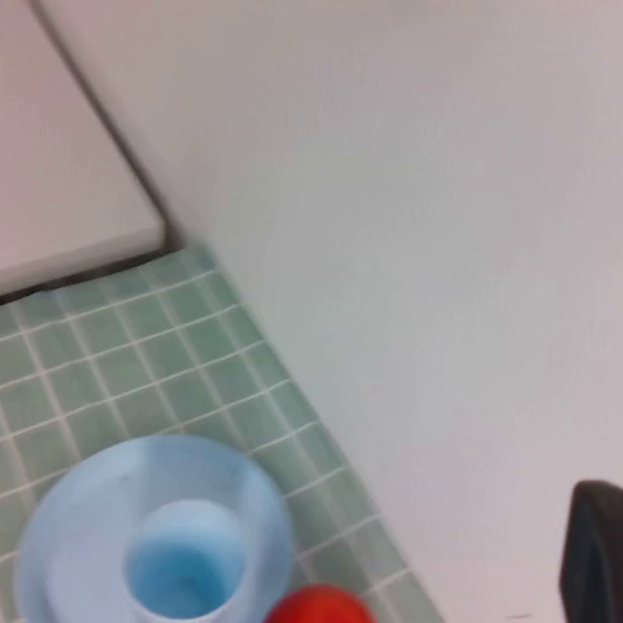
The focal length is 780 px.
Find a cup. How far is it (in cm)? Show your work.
Position in the image: (182, 571)
Edge pixels: (140, 529), (236, 589)
Size in the image = √((236 − 140)² + (589 − 529)²) = 113 px
Actual size ≈ 8.2 cm
Distance from the camera = focal length × actual size ÷ size in the image = 780 × 8.2 ÷ 113 = 56.6 cm
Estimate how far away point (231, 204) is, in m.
0.682
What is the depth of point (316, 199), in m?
0.542
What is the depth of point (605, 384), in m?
0.361
